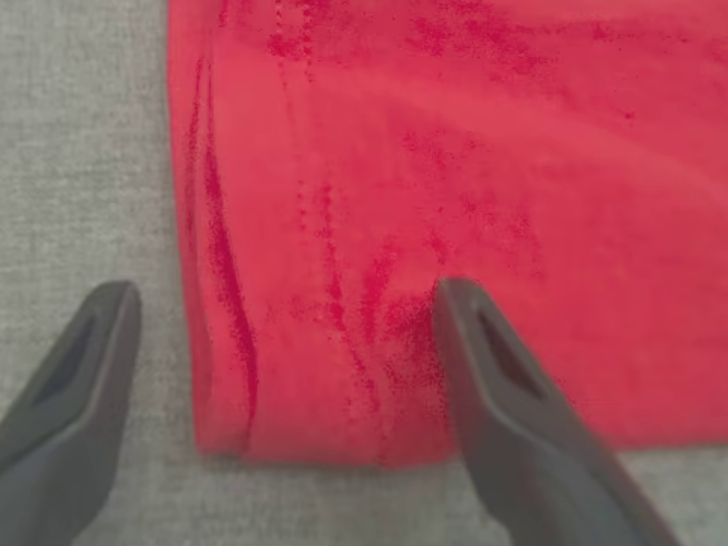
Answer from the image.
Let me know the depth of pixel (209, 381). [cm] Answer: Approximately 10.2 centimetres
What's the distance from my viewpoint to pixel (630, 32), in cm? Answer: Approximately 13.8 centimetres
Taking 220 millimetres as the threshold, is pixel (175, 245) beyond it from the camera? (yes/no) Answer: No
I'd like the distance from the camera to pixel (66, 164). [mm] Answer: Approximately 118 millimetres
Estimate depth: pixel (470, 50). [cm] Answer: Approximately 13.3 centimetres
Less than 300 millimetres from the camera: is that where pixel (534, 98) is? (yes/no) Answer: Yes
